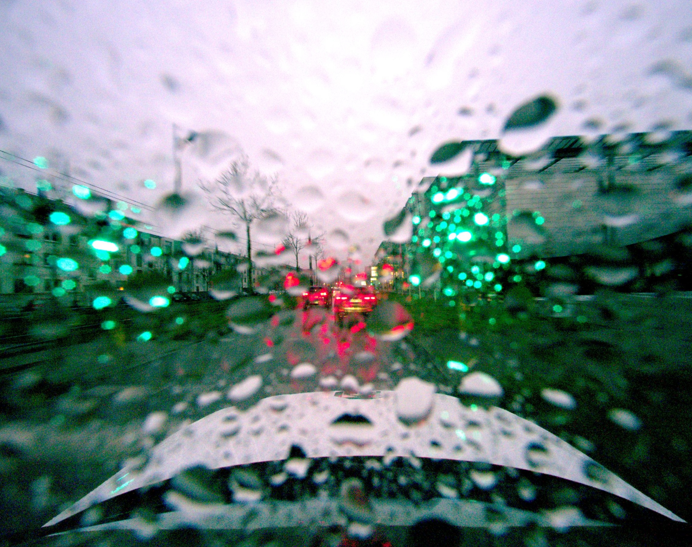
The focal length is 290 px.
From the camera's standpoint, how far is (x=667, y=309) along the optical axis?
10723mm

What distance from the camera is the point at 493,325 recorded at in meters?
8.98

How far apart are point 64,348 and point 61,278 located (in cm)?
4111

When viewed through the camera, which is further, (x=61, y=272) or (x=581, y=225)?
(x=61, y=272)

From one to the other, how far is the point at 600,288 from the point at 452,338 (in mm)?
28043

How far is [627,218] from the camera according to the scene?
110ft

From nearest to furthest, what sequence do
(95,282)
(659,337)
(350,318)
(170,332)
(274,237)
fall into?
(659,337), (170,332), (350,318), (274,237), (95,282)

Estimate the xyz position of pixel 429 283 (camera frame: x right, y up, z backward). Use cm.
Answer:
(1682, -197, -5697)

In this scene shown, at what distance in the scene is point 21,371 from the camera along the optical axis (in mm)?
5632

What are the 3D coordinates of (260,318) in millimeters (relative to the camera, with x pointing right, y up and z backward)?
(-3955, -2051, -13371)

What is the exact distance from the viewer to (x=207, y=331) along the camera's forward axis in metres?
9.44

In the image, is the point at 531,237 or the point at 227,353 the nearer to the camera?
the point at 227,353

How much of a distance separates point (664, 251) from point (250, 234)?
196ft

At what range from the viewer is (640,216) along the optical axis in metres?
33.5

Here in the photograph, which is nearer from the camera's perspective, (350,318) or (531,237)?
(350,318)

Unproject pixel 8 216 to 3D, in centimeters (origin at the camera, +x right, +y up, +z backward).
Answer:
(-3625, 602, -3199)

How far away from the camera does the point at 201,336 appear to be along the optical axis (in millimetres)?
8915

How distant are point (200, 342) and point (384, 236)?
42280 mm

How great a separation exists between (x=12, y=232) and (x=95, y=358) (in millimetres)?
41052

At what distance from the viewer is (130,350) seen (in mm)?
7105

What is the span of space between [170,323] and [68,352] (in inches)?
184

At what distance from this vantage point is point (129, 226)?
6.61 meters

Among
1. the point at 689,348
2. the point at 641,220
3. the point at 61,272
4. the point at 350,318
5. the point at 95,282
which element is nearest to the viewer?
the point at 689,348
